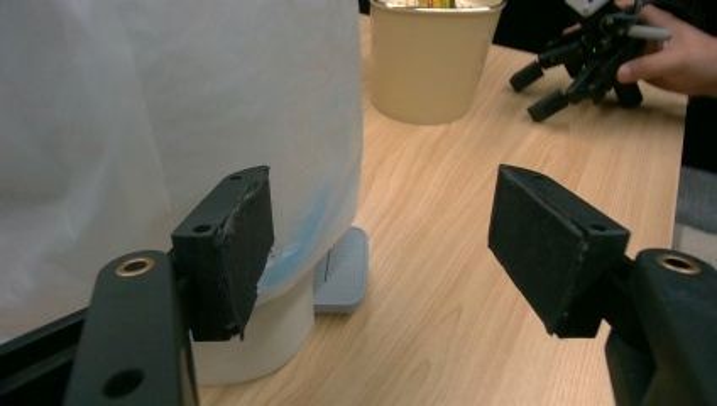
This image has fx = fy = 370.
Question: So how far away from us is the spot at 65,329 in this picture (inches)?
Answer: 2.5 in.

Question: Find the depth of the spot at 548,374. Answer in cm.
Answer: 23.6 cm.

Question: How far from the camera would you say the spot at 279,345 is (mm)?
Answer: 219 mm.

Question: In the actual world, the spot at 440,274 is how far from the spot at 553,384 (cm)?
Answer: 10.2 cm.

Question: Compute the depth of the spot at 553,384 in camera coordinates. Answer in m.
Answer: 0.232 m.

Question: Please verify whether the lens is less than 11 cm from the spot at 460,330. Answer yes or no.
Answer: No.

